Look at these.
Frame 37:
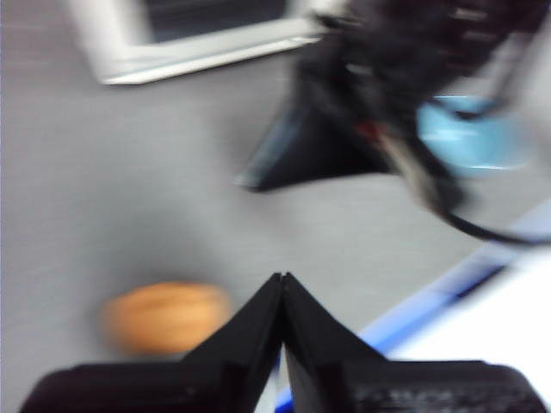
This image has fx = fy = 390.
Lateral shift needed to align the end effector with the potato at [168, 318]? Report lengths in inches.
4.1 in to the left
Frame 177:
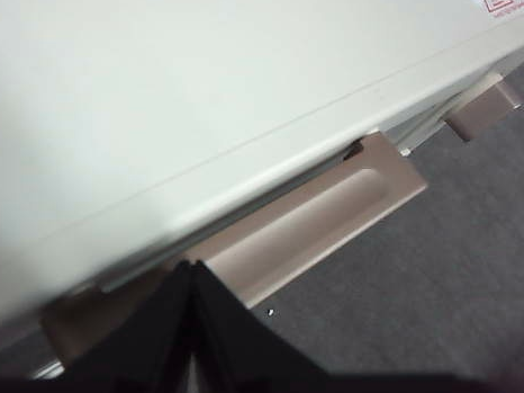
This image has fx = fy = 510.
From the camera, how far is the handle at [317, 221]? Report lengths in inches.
6.2 in
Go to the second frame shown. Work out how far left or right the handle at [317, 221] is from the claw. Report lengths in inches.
1.5 in to the right
